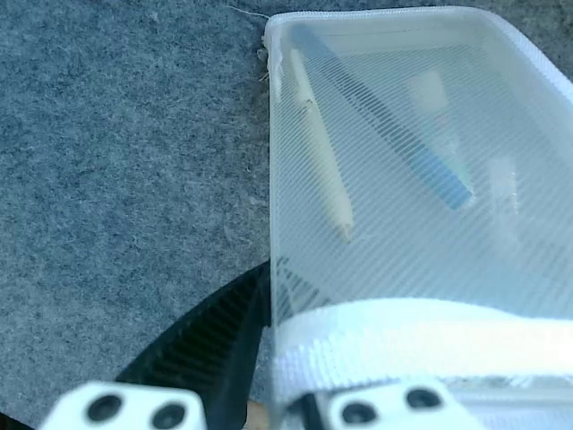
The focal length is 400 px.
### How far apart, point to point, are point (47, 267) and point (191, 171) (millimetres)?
121 millimetres.

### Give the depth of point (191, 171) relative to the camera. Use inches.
10.6 inches.

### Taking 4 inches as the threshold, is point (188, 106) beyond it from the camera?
Yes.

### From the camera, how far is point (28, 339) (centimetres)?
28.8 centimetres.

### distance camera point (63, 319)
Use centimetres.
28.6 centimetres.

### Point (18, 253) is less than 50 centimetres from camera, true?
Yes.

